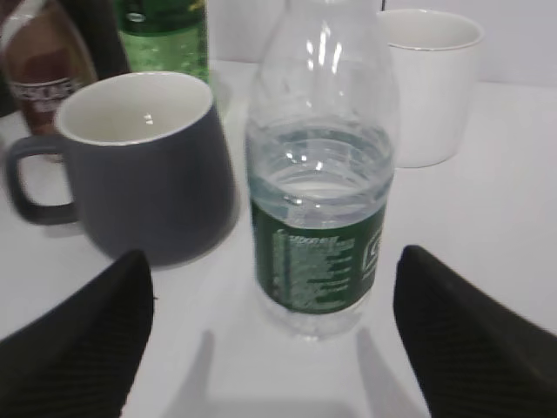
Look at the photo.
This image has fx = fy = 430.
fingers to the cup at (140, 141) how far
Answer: 10.4 cm.
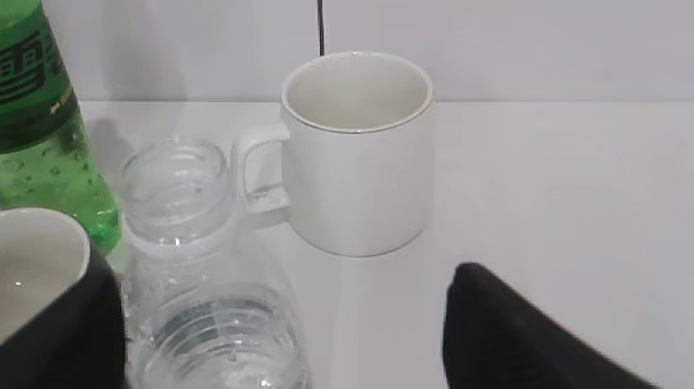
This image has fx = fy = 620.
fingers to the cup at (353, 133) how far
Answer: 18.4 cm.
